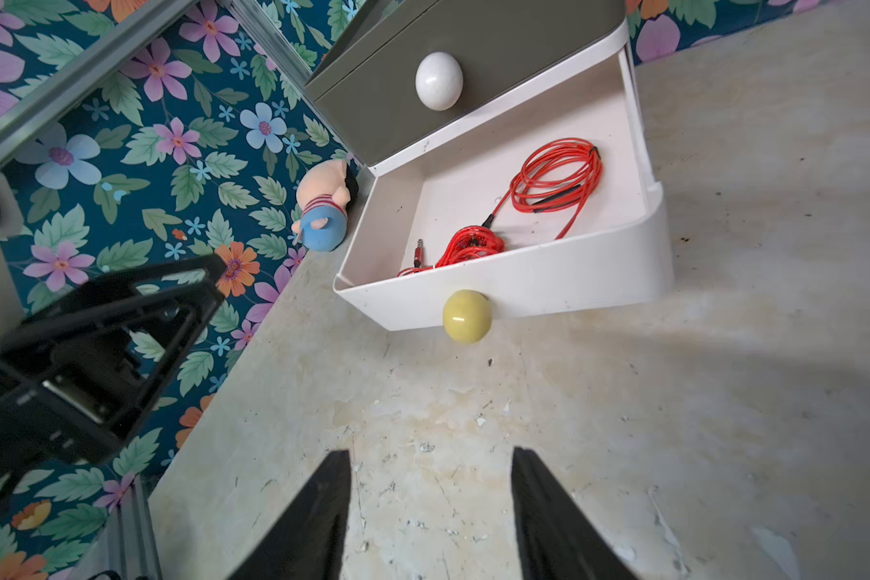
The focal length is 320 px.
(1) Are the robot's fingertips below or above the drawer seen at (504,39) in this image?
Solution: below
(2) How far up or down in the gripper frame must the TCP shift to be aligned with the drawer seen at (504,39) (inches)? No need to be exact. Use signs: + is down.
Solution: -5
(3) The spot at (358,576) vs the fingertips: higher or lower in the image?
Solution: lower
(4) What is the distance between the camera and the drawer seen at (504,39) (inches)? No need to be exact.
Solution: 7
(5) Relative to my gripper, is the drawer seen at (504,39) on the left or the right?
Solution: right
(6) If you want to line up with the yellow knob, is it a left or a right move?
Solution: right
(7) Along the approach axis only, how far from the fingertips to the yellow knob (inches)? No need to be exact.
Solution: 3
